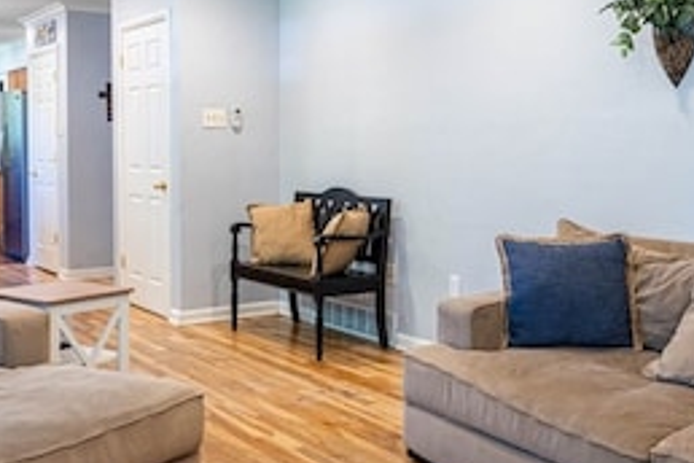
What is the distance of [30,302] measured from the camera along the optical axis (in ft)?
11.7

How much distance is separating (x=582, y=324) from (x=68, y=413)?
1.82 meters

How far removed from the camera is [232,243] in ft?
19.3

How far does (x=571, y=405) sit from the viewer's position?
8.64 feet

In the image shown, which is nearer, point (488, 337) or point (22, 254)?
point (488, 337)

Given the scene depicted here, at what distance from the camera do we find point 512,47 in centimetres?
424

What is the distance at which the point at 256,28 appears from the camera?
593cm

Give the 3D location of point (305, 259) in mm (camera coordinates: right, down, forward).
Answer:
(-249, 161, 5263)

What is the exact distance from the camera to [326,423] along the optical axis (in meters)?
3.76

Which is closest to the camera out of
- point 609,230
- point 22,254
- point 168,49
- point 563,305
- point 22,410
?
point 22,410

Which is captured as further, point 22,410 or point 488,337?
point 488,337

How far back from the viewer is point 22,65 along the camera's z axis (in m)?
9.69

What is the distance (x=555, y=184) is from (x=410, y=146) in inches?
43.7

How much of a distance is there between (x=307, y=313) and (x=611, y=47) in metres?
2.98

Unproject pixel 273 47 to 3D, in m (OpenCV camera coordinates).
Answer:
(-0.52, -1.30, 6.00)

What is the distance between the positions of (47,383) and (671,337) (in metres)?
2.12

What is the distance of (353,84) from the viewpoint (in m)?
5.35

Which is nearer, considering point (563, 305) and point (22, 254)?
point (563, 305)

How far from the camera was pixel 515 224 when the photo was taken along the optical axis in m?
4.32

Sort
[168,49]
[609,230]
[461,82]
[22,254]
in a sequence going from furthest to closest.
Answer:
1. [22,254]
2. [168,49]
3. [461,82]
4. [609,230]

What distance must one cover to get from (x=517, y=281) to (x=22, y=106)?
7195mm

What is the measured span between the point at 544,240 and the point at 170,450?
1597 millimetres

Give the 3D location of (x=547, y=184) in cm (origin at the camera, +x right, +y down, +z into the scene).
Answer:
(97, -23, 412)
